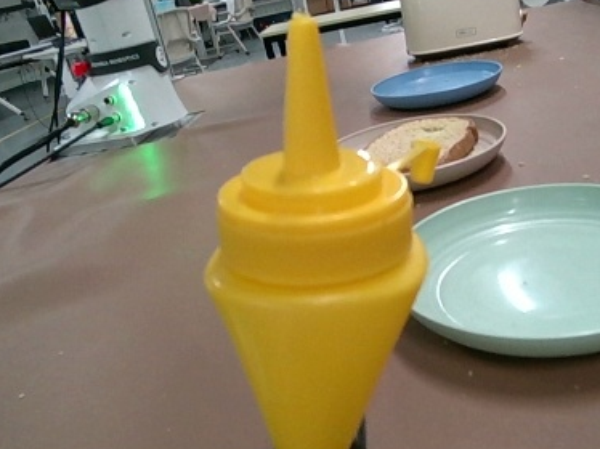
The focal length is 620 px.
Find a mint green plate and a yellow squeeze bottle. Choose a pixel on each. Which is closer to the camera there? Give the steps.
Mint green plate: at (570, 270), depth ≈ 39.6 cm
Yellow squeeze bottle: at (316, 266), depth ≈ 10.0 cm
Compare the depths: 10.0 < 39.6
Closer: yellow squeeze bottle
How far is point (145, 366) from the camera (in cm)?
39.5
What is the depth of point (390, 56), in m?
1.371
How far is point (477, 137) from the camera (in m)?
0.665
